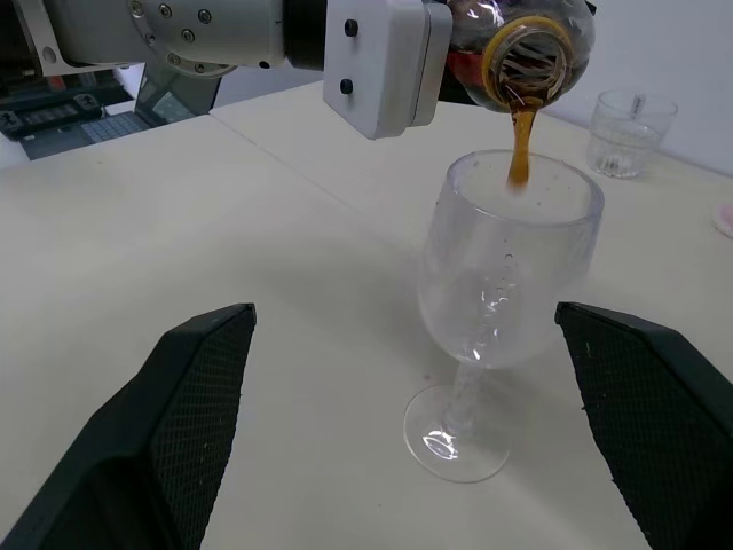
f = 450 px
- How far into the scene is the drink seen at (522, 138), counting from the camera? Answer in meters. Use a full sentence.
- Looking through the camera, the drink seen at (522, 138) is about 0.175m away.
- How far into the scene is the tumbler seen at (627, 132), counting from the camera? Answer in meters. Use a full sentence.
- Looking through the camera, the tumbler seen at (627, 132) is about 0.521m away.
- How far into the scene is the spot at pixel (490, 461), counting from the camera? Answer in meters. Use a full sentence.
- Looking through the camera, the spot at pixel (490, 461) is about 0.276m away.
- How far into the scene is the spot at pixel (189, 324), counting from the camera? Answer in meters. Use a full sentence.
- Looking through the camera, the spot at pixel (189, 324) is about 0.081m away.
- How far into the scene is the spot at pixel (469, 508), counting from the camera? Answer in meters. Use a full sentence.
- Looking through the camera, the spot at pixel (469, 508) is about 0.255m away.
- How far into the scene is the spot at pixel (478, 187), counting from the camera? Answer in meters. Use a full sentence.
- Looking through the camera, the spot at pixel (478, 187) is about 0.183m away.
